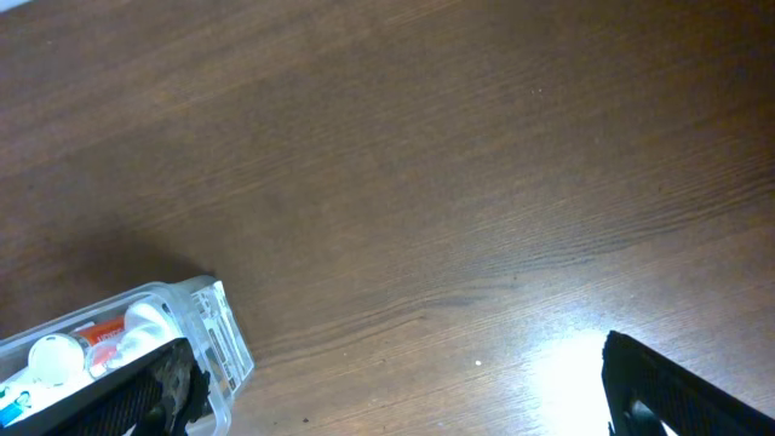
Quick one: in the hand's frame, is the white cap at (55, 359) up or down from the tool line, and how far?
Down: 11.6 cm.
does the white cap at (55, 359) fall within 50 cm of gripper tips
Yes.
